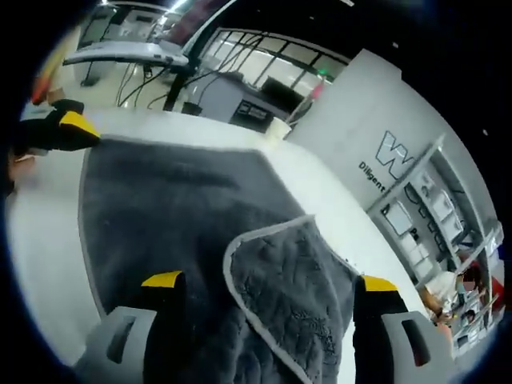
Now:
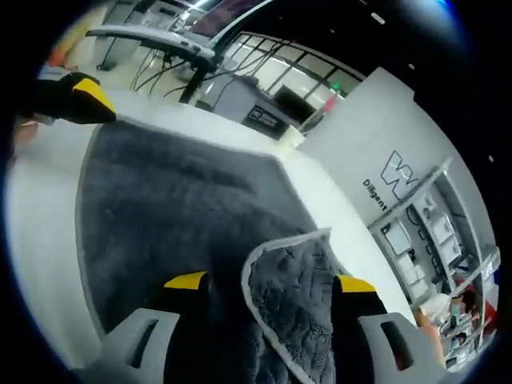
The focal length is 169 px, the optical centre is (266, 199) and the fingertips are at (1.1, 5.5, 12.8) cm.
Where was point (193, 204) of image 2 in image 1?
[180, 206]
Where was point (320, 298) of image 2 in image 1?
[304, 283]
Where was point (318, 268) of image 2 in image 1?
[302, 255]
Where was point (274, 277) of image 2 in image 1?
[255, 265]
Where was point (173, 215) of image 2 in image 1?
[161, 218]
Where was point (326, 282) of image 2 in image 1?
[310, 268]
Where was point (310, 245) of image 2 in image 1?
[291, 232]
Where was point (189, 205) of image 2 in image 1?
[176, 207]
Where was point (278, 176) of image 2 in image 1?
[264, 169]
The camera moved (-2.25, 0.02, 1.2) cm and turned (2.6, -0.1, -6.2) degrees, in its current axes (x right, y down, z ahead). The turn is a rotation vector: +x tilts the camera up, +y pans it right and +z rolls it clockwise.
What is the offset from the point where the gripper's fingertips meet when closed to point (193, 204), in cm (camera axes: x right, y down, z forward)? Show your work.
In image 1: (180, 206)
Lens distortion: too large to triangulate
Depth by eye: about 15.8 cm
Right of the camera: about -7.3 cm
Down from the camera: about 0.5 cm
From the fingertips = (right, down, depth) - fingertips = (-7.3, 0.5, 15.8) - (1.1, 5.5, 12.8) = (-8.4, -5.0, 3.0) cm
Between the fingers? no
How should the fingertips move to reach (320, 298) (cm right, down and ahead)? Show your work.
In image 1: (304, 283)
Lens distortion: too large to triangulate
Depth by eye: about 13.4 cm
Right of the camera: about 5.1 cm
Down from the camera: about 9.3 cm
From the fingertips = (right, down, depth) - fingertips = (5.1, 9.3, 13.4) - (1.1, 5.5, 12.8) = (4.0, 3.8, 0.6) cm
Between the fingers? no
